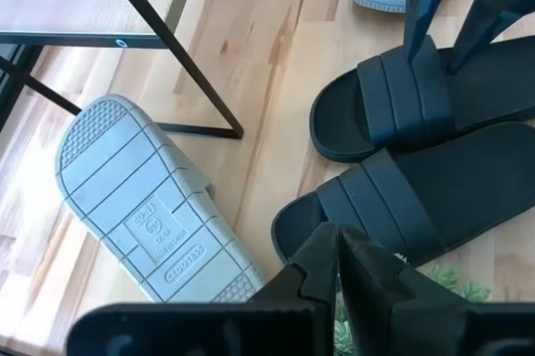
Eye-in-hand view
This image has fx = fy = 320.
Question: If this photo were rotated 90 degrees counterclockwise, would the light grey slide at pixel (132, 185) be above or below the black slide at pixel (400, 105)?
Answer: Below.

Question: In the camera's image, would moving the light grey slide at pixel (132, 185) straight to the left head it toward the black slide at pixel (400, 105)?
Answer: No.

Question: If this image loads line by line from the bottom up, which of the light grey slide at pixel (132, 185) or the black slide at pixel (400, 105) appears on screen first?
Answer: The light grey slide.

Question: Reading the image line by line, starting at the top like a page of text, which of the light grey slide at pixel (132, 185) or the black slide at pixel (400, 105) comes later?
Answer: The light grey slide.

